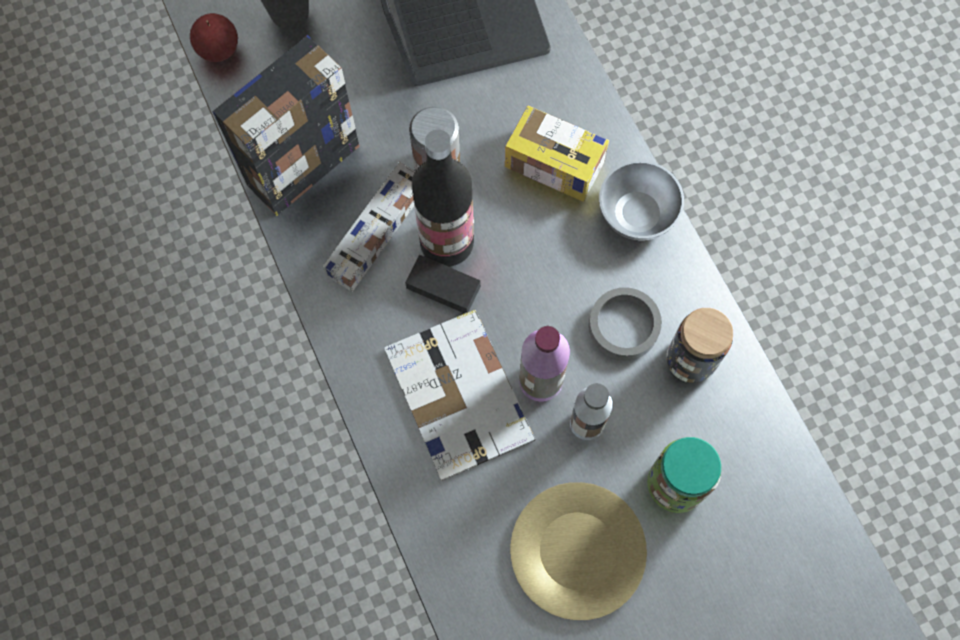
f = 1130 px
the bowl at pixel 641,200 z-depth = 1.6 meters
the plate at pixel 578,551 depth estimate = 1.4 meters
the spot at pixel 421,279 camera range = 1.5 meters
